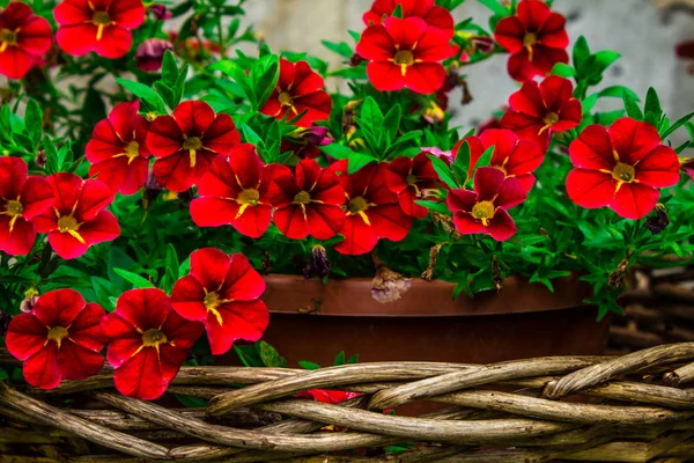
The estimated width of the red flower at 147,343 is 3.2 centimetres.
The camera's distance to the red petunia flower at 621,168 comes out to 37.5 centimetres.
The red petunia flower at 621,168 has a width of 3.3 centimetres.
The direct distance between the red petunia flower at 621,168 and the terracotta pot at 429,322 works out to 7.7 centimetres.
